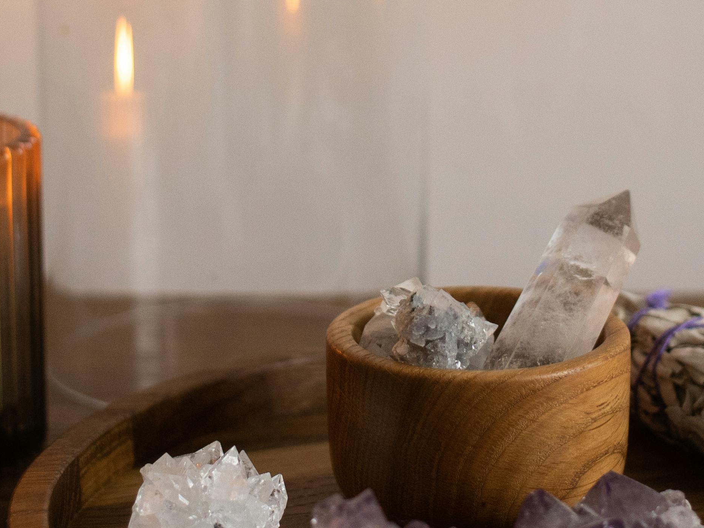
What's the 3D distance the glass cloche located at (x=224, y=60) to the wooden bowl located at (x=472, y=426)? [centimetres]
~29.8 centimetres
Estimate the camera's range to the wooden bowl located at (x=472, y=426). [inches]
~22.0 inches
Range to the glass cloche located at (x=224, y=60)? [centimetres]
~83.5 centimetres
